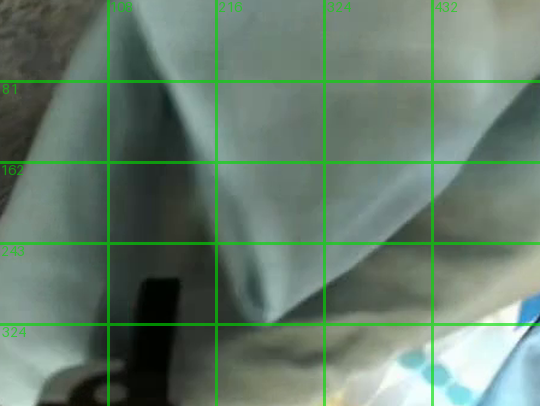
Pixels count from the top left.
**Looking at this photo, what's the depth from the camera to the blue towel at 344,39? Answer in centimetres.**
16.1

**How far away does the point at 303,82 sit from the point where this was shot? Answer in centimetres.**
16.2

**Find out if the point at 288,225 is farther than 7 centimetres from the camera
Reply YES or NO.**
YES

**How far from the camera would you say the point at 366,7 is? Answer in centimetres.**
16.1

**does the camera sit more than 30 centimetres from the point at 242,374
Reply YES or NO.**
NO

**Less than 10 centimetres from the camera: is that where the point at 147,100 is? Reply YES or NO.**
NO

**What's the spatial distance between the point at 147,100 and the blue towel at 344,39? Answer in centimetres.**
3.8

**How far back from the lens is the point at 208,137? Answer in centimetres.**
16.0

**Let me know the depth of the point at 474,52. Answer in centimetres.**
16.7

